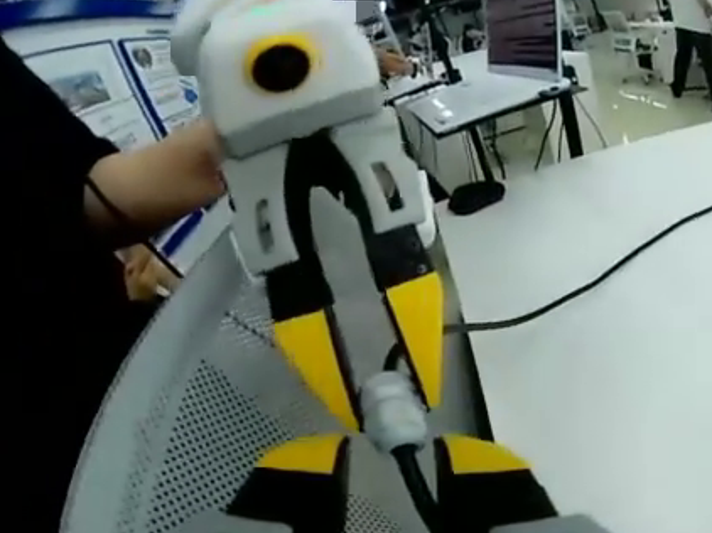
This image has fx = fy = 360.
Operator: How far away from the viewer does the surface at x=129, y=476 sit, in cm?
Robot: approx. 10.9 centimeters
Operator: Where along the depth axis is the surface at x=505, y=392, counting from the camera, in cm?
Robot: approx. 28.3 centimeters
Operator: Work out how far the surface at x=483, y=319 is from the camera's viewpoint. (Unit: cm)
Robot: approx. 36.6 centimeters
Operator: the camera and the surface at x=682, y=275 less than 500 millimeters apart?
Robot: yes
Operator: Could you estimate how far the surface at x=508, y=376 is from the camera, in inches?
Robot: approx. 11.6 inches
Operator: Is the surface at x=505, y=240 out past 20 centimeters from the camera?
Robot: yes
